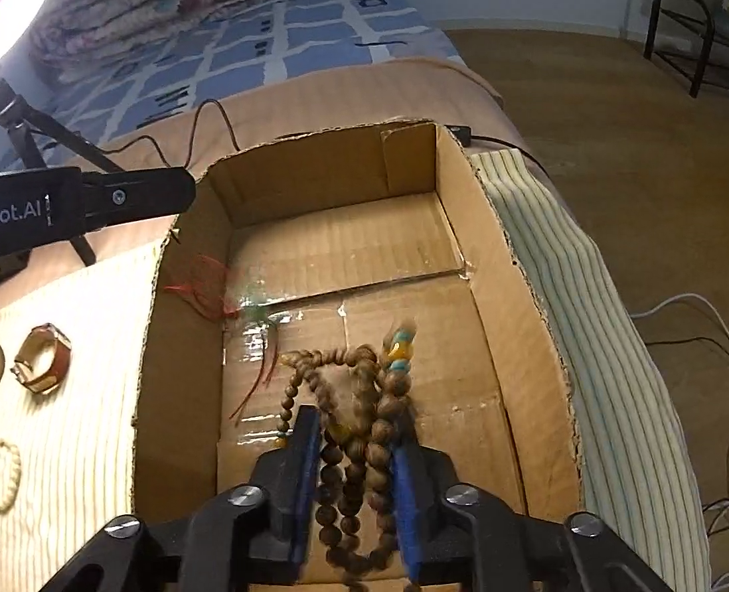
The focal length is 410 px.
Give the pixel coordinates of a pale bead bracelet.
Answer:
(2, 472)

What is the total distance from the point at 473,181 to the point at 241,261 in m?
0.161

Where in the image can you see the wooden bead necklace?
[362, 456]

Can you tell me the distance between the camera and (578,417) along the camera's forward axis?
193 mm

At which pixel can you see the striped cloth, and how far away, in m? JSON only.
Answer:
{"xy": [97, 403], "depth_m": 0.230}

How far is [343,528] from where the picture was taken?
10.6 centimetres

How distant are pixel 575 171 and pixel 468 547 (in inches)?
35.90

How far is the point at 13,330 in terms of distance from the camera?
0.927 ft

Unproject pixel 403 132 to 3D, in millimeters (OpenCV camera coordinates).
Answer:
(25, -106, 249)

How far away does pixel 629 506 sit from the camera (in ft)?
0.526

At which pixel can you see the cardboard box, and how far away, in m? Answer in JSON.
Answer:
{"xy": [522, 296], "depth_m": 0.170}

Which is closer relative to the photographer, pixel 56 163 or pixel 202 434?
pixel 202 434

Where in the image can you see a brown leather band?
[44, 366]

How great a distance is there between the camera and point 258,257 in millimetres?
273

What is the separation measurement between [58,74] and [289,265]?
1.140 m

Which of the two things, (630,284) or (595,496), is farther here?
(630,284)

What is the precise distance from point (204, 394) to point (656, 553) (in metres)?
0.265

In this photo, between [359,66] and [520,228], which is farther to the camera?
[359,66]

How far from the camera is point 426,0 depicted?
124.2 centimetres

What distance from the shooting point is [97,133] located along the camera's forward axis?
528mm

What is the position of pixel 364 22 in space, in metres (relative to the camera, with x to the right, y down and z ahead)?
(0.003, -0.501, 0.629)

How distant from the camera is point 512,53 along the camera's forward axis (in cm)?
117.9
